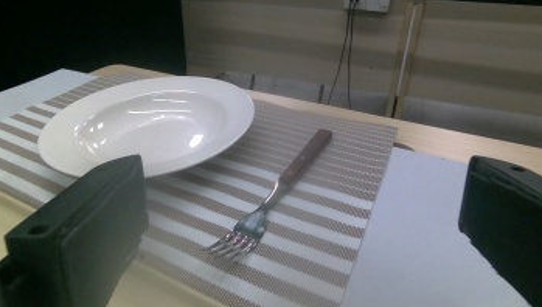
Tell me how far it is between point x=482, y=31 and point x=404, y=42. (Unit: millimeters) Reply in plain English.
Around 262 millimetres, point to point.

Please report the distance between the lens and point x=482, y=31. (Unit: millimeters) Reply in plain English.
About 1191 millimetres from the camera.

quick check: point x=182, y=67 or point x=138, y=14 closer to cam? Reply in plain English.
point x=138, y=14

How far from point x=138, y=14 is point x=182, y=67? (Unit: millimeters) Reply in plain English.
About 310 millimetres apart.

Checking: how far is point x=339, y=193 from my camera right now? (Unit: millimeters) Reply in plain English.
That's 294 millimetres.

Please compare point x=524, y=273 and point x=404, y=42 and say which is nearer to the camera. Reply in plain English.
Point x=524, y=273, by the look of it.

